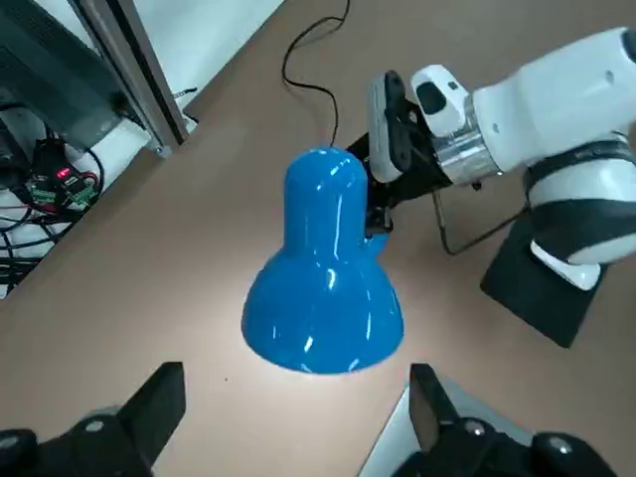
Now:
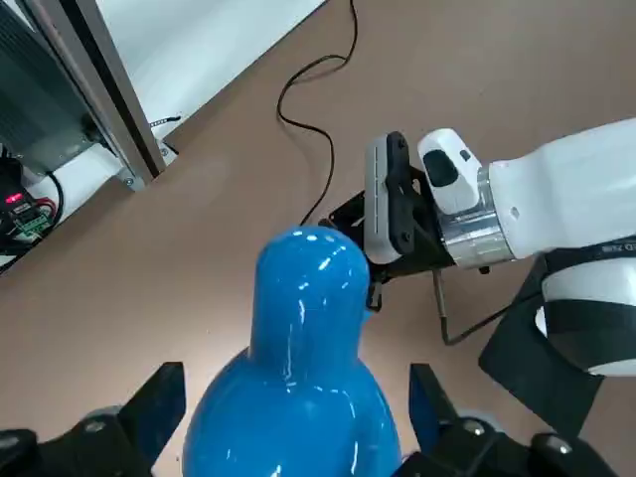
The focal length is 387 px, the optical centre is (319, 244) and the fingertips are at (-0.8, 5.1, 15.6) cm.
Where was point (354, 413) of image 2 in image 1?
[365, 284]
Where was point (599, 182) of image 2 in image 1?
[565, 93]
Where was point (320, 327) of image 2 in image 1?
[334, 216]
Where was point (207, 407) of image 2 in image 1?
[255, 292]
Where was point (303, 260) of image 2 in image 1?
[318, 169]
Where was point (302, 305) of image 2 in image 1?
[320, 201]
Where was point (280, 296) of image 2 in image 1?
[304, 196]
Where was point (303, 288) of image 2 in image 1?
[320, 188]
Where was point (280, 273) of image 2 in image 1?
[302, 179]
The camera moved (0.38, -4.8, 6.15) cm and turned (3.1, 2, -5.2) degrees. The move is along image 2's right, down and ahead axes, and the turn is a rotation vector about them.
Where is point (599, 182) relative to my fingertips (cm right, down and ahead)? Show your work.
In image 1: (565, 93)
Lens distortion: small
Corrected for the turn = (565, 93) rotated by (-3.1, -2, 5.2) degrees = (554, 141)
Disparity in x = 554 - 599 = -45 px
Pixels from centre = 554 - 319 = 235 px
Depth = (focal length * move right - pixels from centre * move ahead) / disparity = (387 * 0.38 - 235 * 6.15) / (-45) = (147.06 - 1445.25) / (-45) = -1298.19 / (-45) = 28.8 cm
Right of the camera ~ 21.1 cm
Down from the camera ~ -4.7 cm
From the fingertips = (right, down, depth) - fingertips = (21.1, -4.7, 28.8) - (-0.8, 5.1, 15.6) = (21.9, -9.8, 13.2) cm
Is that point where the fingertips would close? no
